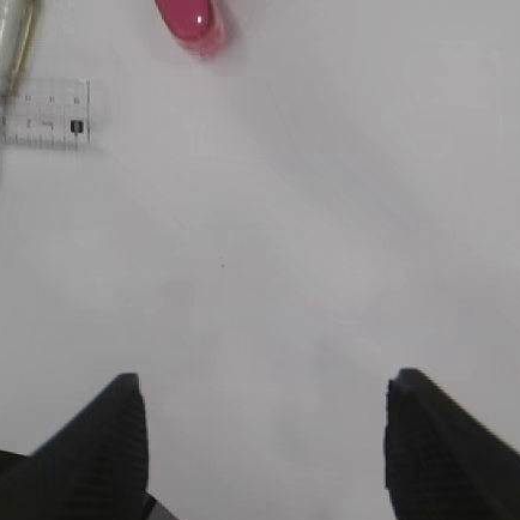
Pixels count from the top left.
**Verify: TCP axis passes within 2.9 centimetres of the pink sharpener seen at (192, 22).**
no

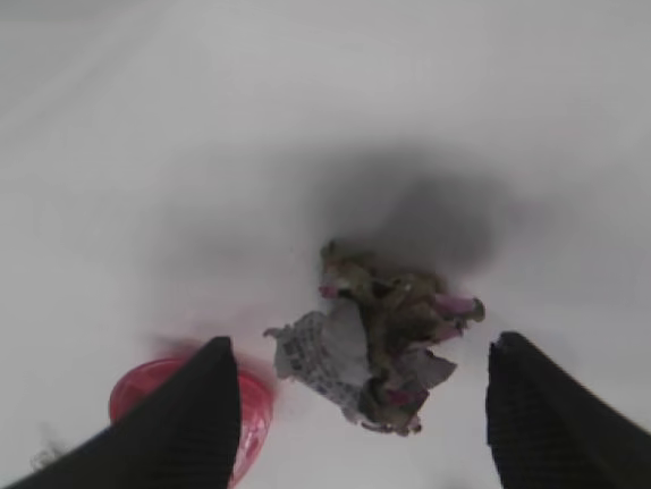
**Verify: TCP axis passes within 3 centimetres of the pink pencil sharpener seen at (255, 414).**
no

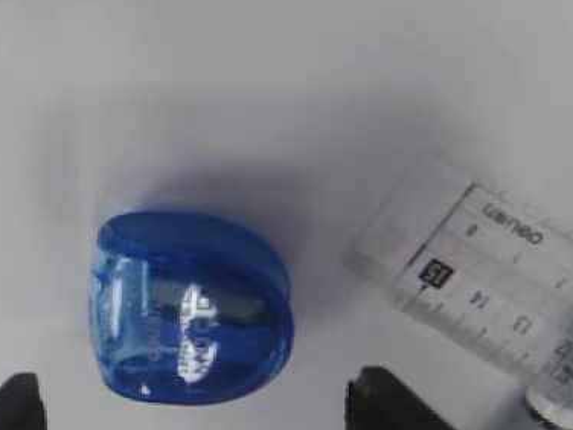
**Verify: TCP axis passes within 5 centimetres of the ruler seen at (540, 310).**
no

